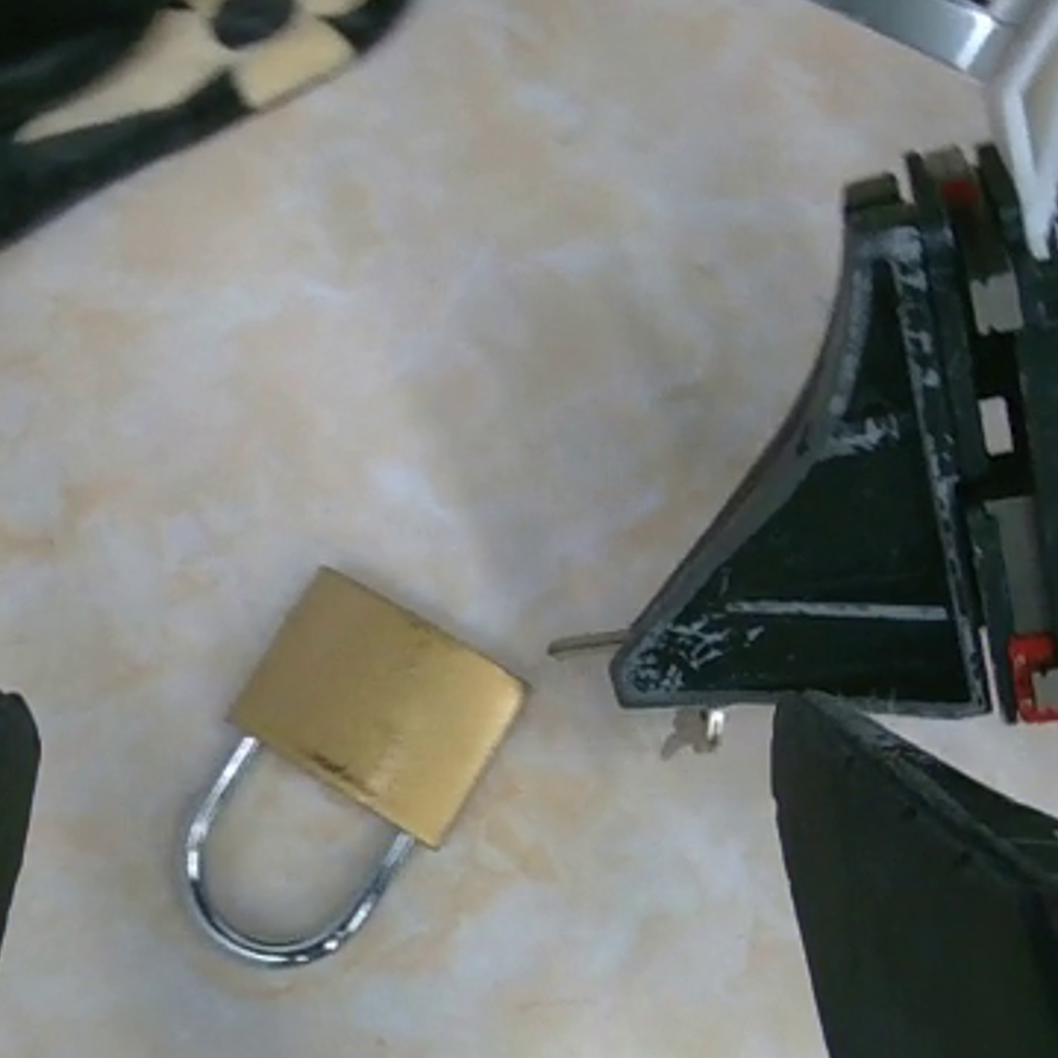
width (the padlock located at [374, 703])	57 mm
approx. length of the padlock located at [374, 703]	99 mm
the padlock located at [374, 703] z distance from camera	331 mm
